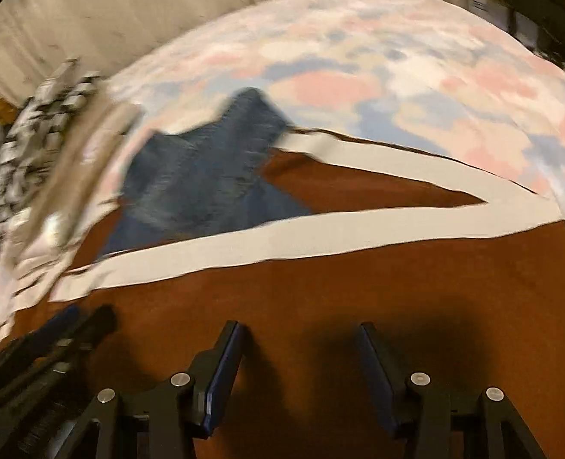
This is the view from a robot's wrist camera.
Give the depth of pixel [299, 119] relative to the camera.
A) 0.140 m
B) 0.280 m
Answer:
B
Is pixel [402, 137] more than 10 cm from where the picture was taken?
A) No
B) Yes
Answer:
B
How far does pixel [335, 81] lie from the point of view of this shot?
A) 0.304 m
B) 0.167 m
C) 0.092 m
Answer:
A
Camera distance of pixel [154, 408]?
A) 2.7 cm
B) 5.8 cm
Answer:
B
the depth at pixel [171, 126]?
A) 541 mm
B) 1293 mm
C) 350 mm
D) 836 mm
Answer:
C
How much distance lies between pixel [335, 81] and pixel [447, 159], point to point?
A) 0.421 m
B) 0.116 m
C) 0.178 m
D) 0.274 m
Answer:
C
